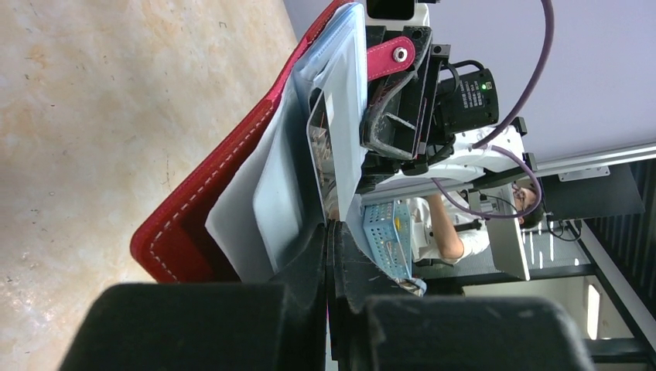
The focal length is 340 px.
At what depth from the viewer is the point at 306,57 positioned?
12.3cm

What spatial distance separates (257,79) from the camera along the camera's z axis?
1.604 feet

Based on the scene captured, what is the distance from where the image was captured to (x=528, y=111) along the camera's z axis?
0.734 m

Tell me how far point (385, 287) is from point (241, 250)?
0.041 m

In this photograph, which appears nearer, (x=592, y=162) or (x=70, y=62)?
(x=70, y=62)

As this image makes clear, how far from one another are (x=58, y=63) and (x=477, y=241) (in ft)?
4.832

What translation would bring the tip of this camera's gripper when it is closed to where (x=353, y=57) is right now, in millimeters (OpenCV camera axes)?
(10, -80, 8)

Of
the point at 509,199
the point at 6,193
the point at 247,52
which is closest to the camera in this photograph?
the point at 6,193

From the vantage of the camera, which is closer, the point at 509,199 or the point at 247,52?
the point at 247,52

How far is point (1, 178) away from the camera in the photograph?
183 mm

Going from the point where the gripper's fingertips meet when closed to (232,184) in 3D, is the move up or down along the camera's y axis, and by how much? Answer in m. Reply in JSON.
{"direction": "up", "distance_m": 0.020}

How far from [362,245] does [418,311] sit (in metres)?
0.817

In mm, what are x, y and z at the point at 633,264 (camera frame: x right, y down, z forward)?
(3387, 893, 3726)

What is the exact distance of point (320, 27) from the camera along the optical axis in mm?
144

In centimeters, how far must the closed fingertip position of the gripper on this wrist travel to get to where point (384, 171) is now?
32.8

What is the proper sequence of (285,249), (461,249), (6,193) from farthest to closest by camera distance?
(461,249), (6,193), (285,249)

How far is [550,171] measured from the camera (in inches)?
31.08

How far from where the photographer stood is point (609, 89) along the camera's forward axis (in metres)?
0.673

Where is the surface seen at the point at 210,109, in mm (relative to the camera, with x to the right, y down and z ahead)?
(-137, -84, 369)

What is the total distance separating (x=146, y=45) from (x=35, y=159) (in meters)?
0.148

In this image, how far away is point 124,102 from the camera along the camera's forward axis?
265mm

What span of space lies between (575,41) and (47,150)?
2.671ft

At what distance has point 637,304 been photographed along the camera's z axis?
3.687 meters

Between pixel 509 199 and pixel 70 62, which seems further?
pixel 509 199

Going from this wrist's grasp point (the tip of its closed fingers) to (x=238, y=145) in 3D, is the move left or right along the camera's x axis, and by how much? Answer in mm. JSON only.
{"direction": "left", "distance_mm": 28}

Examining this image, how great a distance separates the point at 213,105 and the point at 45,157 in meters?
0.190

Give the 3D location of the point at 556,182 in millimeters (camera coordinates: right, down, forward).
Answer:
(602, -7, 894)
